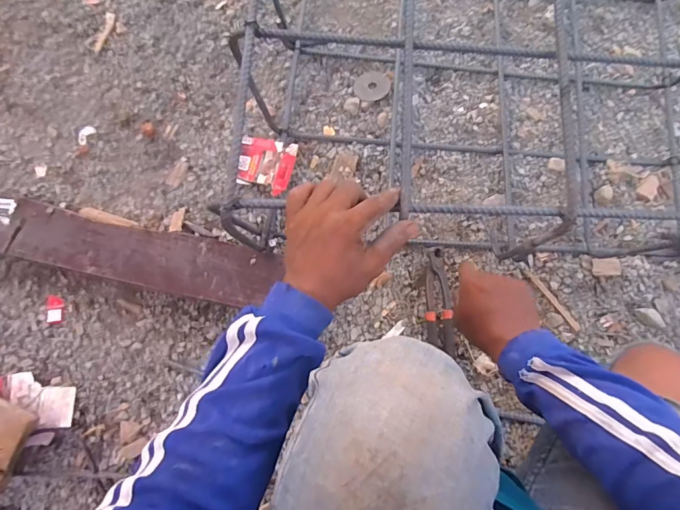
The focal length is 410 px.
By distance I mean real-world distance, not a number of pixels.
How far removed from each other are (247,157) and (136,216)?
0.201 meters

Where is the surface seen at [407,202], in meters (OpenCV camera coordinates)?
(0.068, -0.052, 0.395)

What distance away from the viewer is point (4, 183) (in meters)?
0.737

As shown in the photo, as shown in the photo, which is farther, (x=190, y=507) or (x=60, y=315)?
(x=60, y=315)

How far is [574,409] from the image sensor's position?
350 mm

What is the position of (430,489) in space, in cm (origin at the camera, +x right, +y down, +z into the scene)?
(5.1, 12.9, 23.6)

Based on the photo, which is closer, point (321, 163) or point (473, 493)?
point (473, 493)

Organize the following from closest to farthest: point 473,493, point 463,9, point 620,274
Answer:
point 473,493 → point 620,274 → point 463,9

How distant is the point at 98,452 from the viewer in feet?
2.110

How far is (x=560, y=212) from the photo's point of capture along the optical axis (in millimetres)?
391

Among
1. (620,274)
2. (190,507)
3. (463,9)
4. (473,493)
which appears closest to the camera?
(473,493)

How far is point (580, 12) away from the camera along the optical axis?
0.693 metres

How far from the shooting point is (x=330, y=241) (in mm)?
364

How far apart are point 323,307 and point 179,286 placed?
14.06 inches

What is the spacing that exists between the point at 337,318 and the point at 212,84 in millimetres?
468

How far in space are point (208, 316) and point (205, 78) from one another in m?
0.417

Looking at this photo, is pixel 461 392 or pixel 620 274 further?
pixel 620 274

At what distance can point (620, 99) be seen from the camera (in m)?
0.679

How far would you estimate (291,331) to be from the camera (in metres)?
0.352

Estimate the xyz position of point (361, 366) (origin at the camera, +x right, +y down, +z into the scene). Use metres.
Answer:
(0.016, 0.072, 0.277)

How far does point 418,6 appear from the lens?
0.738 m

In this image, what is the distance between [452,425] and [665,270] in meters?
0.612

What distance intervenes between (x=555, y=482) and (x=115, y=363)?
60.6 centimetres
